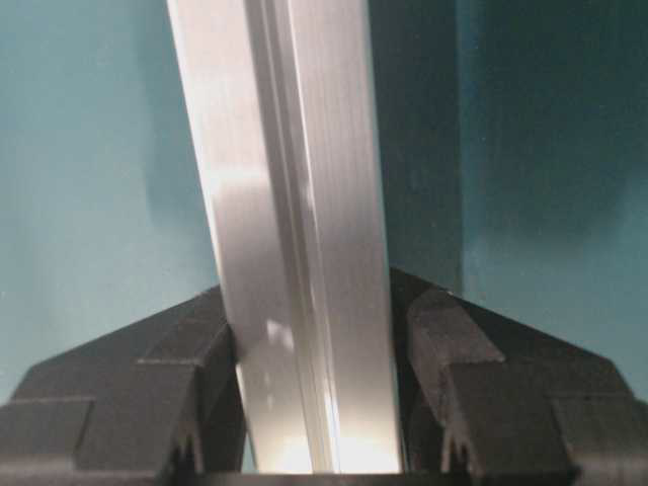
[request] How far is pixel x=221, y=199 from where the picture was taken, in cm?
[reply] 10.7 cm.
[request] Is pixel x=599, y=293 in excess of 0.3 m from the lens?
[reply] No.
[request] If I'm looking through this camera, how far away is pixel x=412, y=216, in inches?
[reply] 6.3 in.
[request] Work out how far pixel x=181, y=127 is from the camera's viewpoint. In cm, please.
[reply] 15.2 cm.
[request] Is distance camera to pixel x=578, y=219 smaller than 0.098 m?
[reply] No.
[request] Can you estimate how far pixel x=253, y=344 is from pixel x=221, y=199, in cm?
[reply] 2.6 cm.
